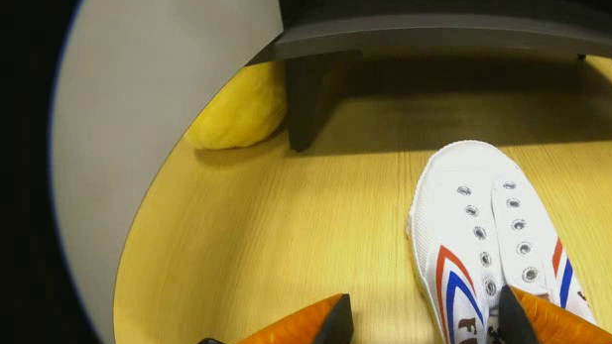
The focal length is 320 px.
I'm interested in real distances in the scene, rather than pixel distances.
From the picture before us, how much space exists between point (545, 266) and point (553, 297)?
0.77 inches

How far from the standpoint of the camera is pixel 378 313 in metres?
0.169

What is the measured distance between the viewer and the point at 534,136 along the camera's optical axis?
23.0cm

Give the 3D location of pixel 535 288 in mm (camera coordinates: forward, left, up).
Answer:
(109, -99, -66)

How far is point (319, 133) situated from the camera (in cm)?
30.4

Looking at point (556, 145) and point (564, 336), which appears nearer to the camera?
point (564, 336)

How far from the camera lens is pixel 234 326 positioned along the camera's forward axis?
18.7 cm

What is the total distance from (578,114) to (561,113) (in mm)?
22

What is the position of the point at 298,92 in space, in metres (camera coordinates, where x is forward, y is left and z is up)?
(0.252, 0.009, 0.072)

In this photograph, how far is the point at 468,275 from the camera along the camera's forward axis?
120 millimetres

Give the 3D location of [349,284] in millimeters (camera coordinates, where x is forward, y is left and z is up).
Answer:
(188, -23, -80)

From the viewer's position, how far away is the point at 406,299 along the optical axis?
0.169 metres

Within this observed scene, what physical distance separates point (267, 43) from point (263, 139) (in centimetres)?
13.1

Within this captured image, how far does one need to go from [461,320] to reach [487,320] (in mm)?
15

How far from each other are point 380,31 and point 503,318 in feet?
0.633

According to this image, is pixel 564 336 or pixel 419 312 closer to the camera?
pixel 564 336

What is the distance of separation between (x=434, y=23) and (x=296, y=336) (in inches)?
8.32

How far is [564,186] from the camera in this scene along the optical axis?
183mm

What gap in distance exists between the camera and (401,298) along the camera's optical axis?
0.171 m

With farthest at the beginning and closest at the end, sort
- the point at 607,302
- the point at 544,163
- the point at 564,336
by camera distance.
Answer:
the point at 544,163
the point at 607,302
the point at 564,336

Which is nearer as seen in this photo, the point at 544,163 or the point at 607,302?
the point at 607,302

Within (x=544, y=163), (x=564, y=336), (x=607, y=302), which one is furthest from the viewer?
(x=544, y=163)

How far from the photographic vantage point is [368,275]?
189 millimetres
